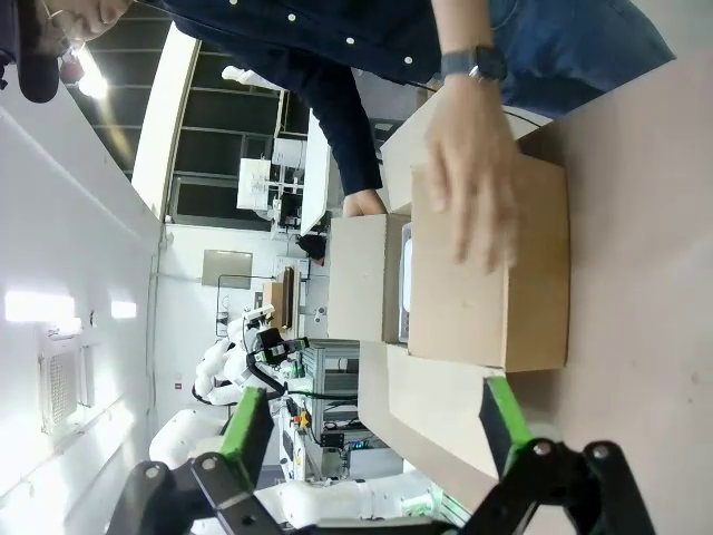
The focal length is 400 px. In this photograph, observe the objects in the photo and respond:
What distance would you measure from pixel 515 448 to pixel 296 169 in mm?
4965

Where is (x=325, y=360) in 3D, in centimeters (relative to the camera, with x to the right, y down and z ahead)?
(-20.5, 54.5, 257.2)

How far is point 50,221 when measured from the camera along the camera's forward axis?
218.9 cm

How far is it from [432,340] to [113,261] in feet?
12.93

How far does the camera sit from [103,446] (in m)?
2.98

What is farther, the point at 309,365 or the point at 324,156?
the point at 309,365

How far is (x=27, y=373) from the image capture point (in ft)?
6.10

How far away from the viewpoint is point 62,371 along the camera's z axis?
2.38 metres

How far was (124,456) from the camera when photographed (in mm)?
3530

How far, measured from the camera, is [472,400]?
1.494 feet

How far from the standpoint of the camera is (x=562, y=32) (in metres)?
0.51

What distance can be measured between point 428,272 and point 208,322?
522.0cm

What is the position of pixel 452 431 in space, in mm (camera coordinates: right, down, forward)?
(124, 203, 491)

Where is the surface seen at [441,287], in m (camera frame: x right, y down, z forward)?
(0.104, 0.013, 0.492)

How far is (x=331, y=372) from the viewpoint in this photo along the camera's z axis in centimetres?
256.1

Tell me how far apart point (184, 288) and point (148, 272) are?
55.1cm

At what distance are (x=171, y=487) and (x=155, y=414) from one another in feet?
19.18

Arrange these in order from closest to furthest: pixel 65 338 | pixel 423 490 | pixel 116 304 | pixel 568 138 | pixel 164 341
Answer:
pixel 568 138 < pixel 423 490 < pixel 65 338 < pixel 116 304 < pixel 164 341

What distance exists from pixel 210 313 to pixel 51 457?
3329 mm

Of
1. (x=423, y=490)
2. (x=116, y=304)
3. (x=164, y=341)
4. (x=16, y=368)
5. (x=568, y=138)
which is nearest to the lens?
(x=568, y=138)

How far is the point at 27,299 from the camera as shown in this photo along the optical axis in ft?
6.28

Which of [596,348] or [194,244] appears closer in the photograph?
[596,348]

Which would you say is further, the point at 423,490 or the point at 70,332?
the point at 70,332
